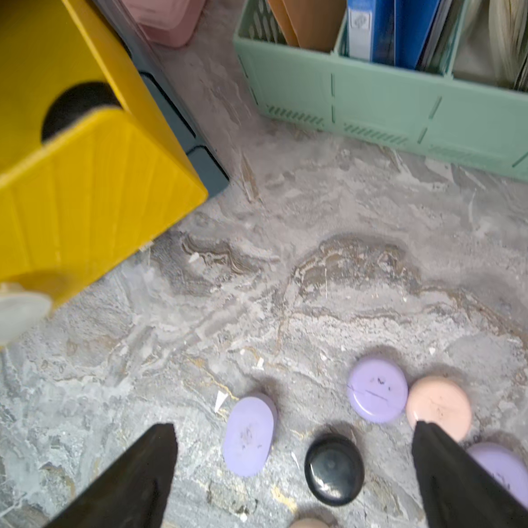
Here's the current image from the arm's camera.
Teleop question: on the wrist feed, do I drive up or down to aim at the lilac case seen at [506, 467]?
A) up
B) down
Answer:
B
how far is the lilac case seen at [506, 467] off the gripper centerline, left or right?
A) left 155 millimeters
B) right 155 millimeters
Answer:
B
In the direction the gripper is pointing, how far off is the lilac case seen at [506, 467]?
A) 145 millimeters
B) 41 millimeters
C) 77 millimeters
Answer:
C
